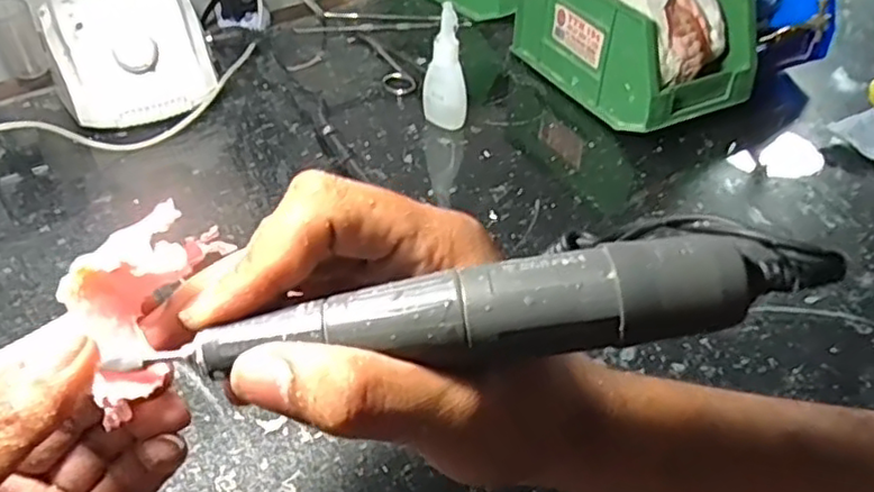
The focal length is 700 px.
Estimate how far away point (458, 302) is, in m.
0.175
